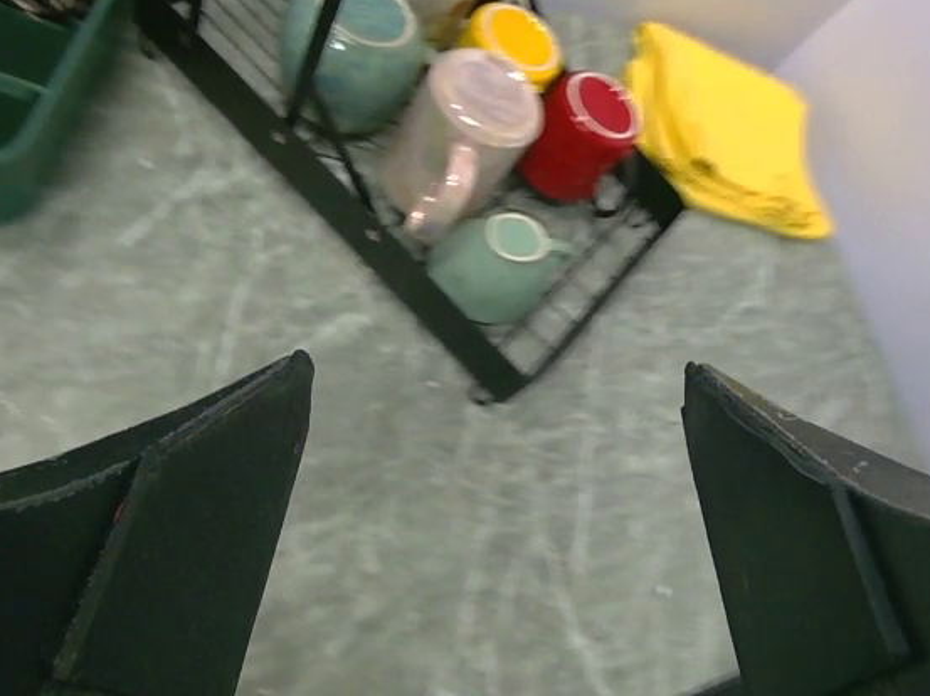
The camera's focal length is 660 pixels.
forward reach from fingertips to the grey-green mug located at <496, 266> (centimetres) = 23.7
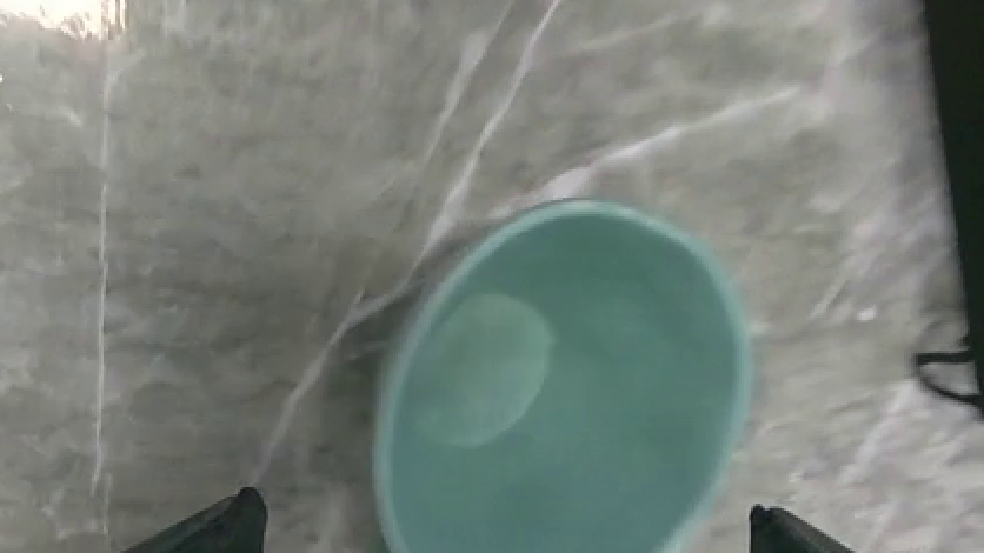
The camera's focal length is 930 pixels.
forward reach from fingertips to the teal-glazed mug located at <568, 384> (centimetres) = 8.3
